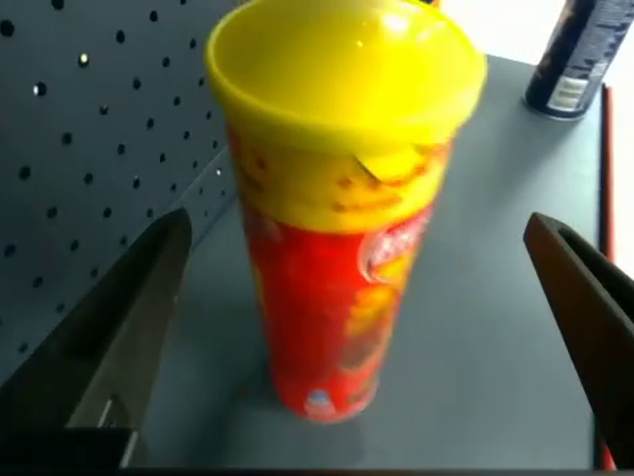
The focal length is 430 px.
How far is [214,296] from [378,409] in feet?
0.447

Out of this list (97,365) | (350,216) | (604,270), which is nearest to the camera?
(97,365)

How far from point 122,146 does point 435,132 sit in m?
0.194

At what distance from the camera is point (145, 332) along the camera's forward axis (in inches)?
3.67

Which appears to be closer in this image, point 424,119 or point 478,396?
point 424,119

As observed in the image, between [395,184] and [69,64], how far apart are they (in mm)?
166

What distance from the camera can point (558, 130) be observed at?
42.6 cm

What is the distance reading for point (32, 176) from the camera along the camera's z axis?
196mm

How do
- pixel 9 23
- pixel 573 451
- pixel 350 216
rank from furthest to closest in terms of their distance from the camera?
pixel 573 451, pixel 9 23, pixel 350 216

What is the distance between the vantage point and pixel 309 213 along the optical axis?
120 mm

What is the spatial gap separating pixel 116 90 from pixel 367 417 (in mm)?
226

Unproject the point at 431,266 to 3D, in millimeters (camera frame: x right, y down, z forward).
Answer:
(86, 22, 322)

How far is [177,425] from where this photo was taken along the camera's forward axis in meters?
0.253

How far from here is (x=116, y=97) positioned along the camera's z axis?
22.4 centimetres

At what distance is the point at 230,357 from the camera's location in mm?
280

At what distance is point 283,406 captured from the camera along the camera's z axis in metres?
0.259

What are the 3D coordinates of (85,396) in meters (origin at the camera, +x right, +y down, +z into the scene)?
(-0.037, 0.026, 0.070)

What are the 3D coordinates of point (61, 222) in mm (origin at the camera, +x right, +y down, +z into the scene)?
(-127, -7, 218)

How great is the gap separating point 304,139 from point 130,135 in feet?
0.577

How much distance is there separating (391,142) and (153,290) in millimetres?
64

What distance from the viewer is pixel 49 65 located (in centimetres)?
18.6

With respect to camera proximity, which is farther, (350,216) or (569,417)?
(569,417)
